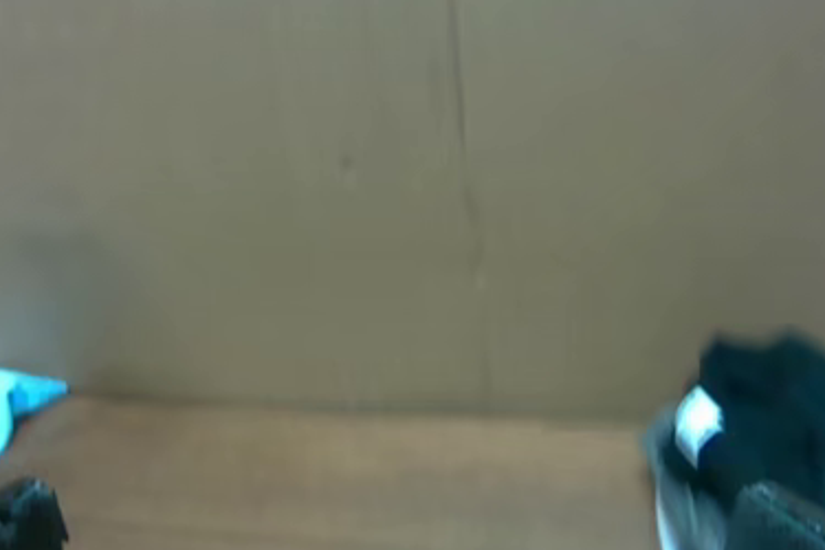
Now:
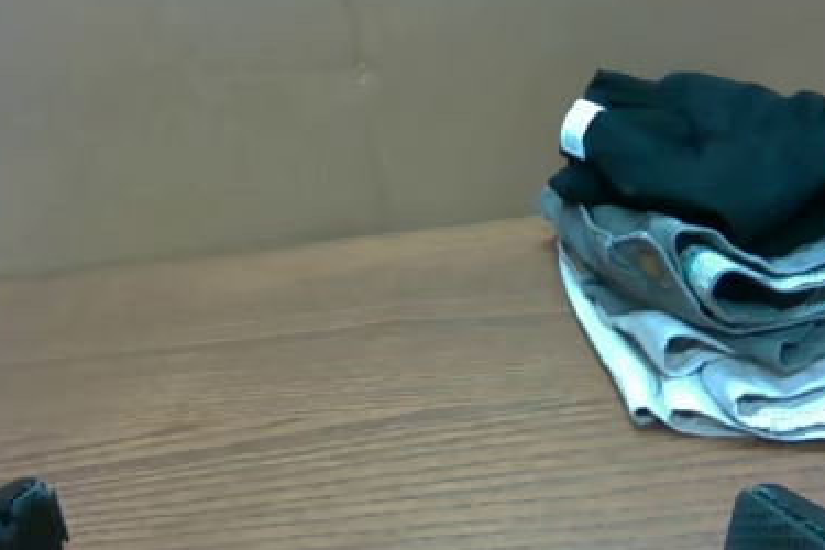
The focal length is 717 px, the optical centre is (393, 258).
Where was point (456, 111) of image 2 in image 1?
[569, 322]
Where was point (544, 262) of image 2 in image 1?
[640, 500]
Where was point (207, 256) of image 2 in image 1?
[316, 410]
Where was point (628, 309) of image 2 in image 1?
out of view
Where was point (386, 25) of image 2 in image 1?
[511, 242]
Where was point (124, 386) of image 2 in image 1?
out of view
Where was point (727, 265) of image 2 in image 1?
out of view
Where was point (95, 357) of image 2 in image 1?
[215, 532]
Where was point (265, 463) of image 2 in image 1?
out of view
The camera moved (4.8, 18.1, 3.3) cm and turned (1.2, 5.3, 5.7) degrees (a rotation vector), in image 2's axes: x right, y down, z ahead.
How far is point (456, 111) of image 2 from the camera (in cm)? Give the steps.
Same point in image 1: (569, 322)
Lens distortion: small
Corrected for the turn = (569, 322) rotated by (-1.2, -5.3, -5.7) degrees = (506, 322)
Shift in y = 322 − 111 = 211 px
Pixels from centre = 322 − 258 = 64 px
Depth = (focal length × move down − pixels from centre × move ahead) / shift = (717 × 18.1 − 64 × 3.3) / 211 = (12977.7 − 211.2) / 211 = 12766.5 / 211 = 60.5 cm
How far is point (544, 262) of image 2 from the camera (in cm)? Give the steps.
Same point in image 1: (640, 500)
Lens distortion: small
Corrected for the turn = (640, 500) rotated by (-1.2, -5.3, -5.7) degrees = (592, 488)
Shift in y = 488 − 262 = 226 px
Pixels from centre = 488 − 258 = 230 px
Depth = (focal length × move down − pixels from centre × move ahead) / shift = (717 × 18.1 − 230 × 3.3) / 226 = (12977.7 − 759) / 226 = 12218.7 / 226 = 54.1 cm
